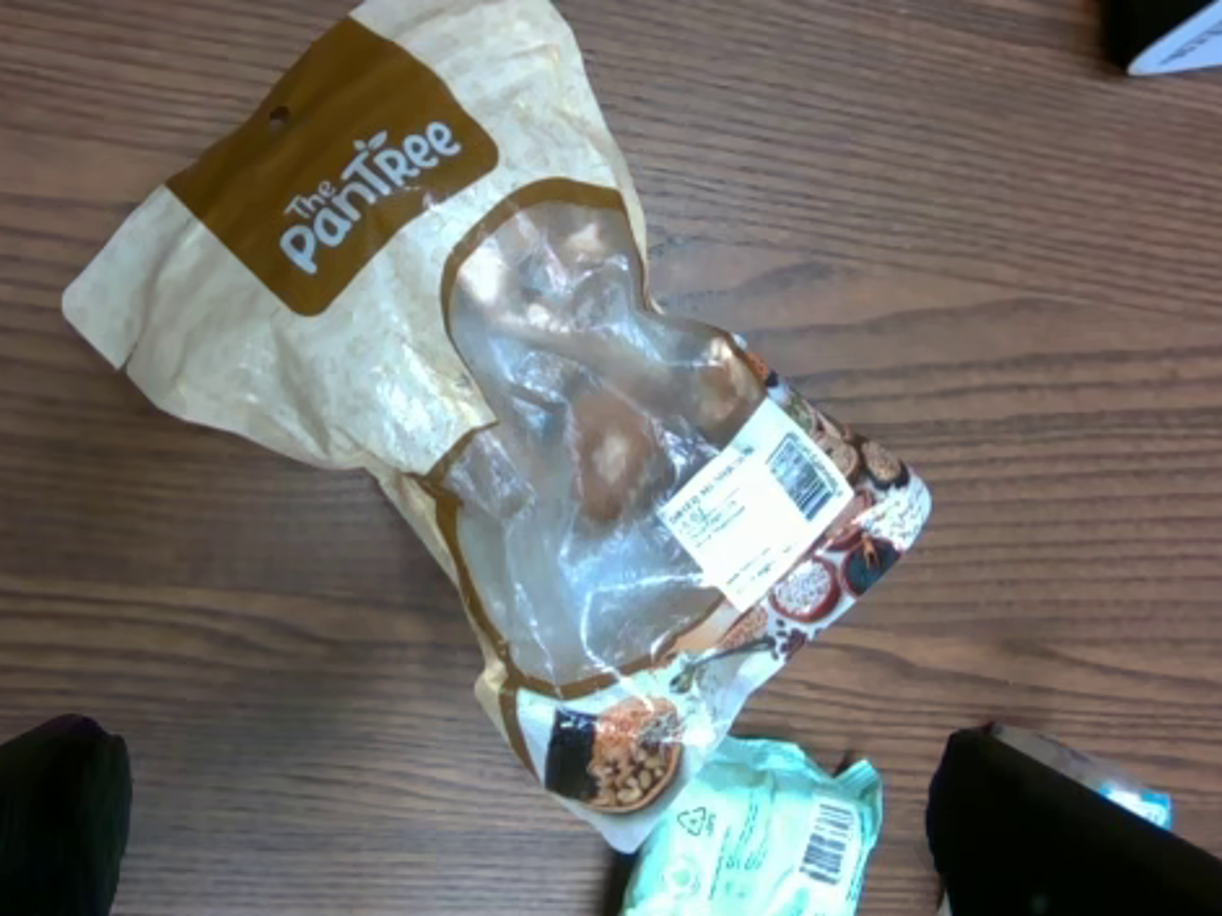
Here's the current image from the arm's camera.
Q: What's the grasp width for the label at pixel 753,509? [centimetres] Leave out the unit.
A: 5
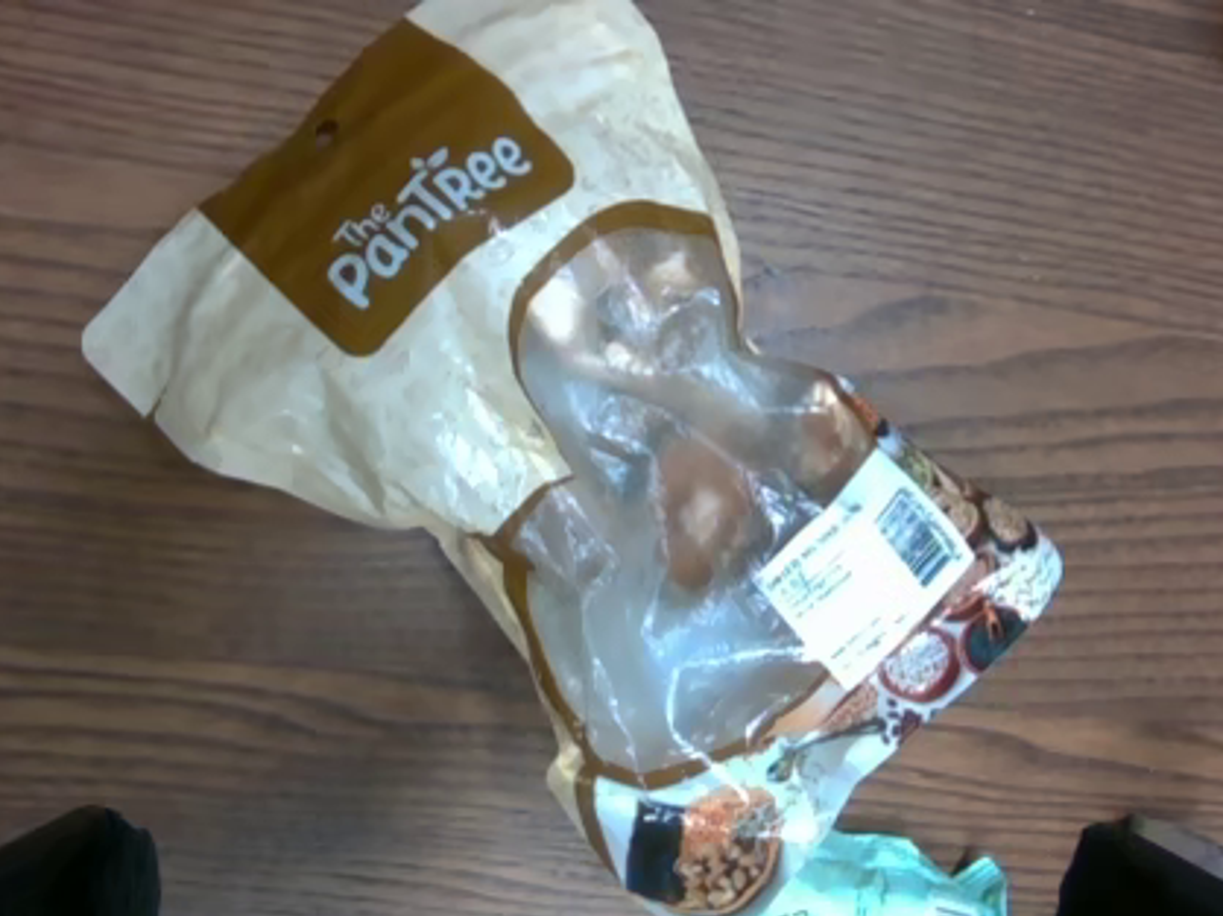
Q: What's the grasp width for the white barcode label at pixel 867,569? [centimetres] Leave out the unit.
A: 5
